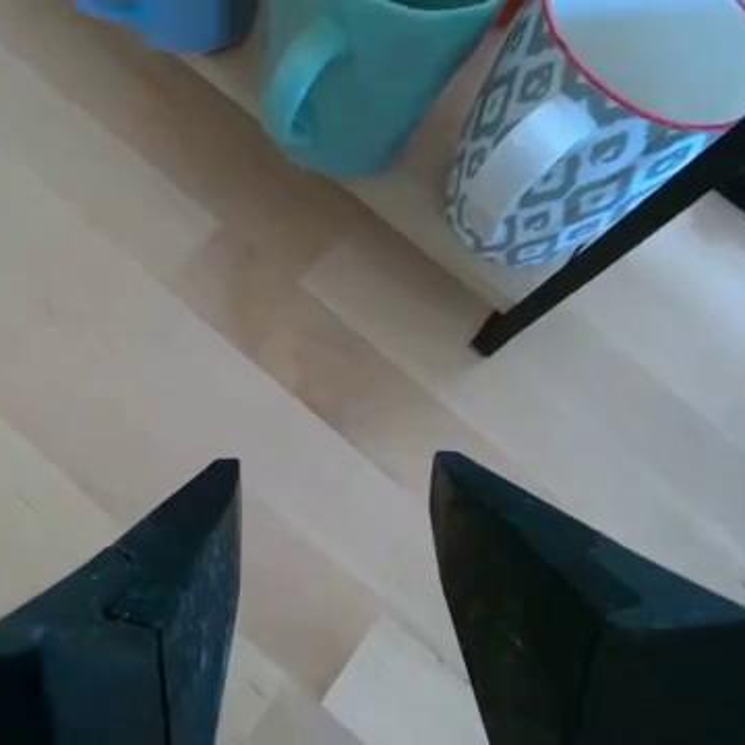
Would telling the robot to swing its gripper rightward in the camera frame send it away from it or toward it, with respect to the patterned mug at column 628, row 79?
A. toward it B. away from it
Answer: A.
Would pushing the patterned mug at column 628, row 79 to the right, as seen from the camera, move it toward the green mug at column 365, row 58?
A. yes B. no
Answer: B.
